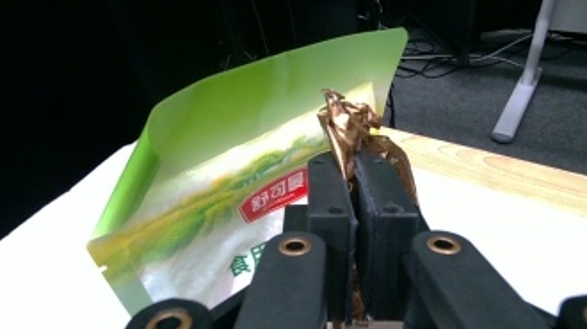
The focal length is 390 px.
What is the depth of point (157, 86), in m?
1.298
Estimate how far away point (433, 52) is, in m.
1.868
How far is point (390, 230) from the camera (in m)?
0.077
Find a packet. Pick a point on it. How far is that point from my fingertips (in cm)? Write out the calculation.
Where the fingertips would meet: at (344, 179), depth ≈ 11.2 cm
Packet: at (214, 175), depth ≈ 14.9 cm
Forward = object depth - fingertip depth = 14.9 - 11.2 = 3.7 cm
Right of the fingertips ≈ -4.7 cm
Down from the fingertips ≈ 0.1 cm
Distance = sqrt(forward^2 + right^2 + down^2) = sqrt(3.7^2 + (-4.7)^2 + 0.1^2) = 6.0 cm
